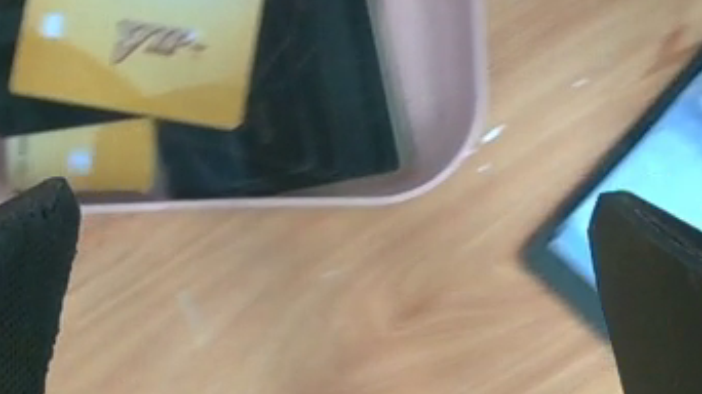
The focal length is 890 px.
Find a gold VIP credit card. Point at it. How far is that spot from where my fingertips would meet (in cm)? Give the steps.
Where the fingertips would meet: pixel (333, 198), depth ≈ 14.9 cm
Gold VIP credit card: pixel (138, 31), depth ≈ 32.3 cm
Forward = object depth - fingertip depth = 32.3 - 14.9 = 17.4 cm
Right of the fingertips ≈ -7.2 cm
Down from the fingertips ≈ -3.9 cm
Distance = √(forward² + right² + down²) = √(17.4² + (-7.2)² + (-3.9)²) = 19.2 cm
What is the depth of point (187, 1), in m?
0.32
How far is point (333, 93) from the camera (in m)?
0.32
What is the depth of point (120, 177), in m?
0.32
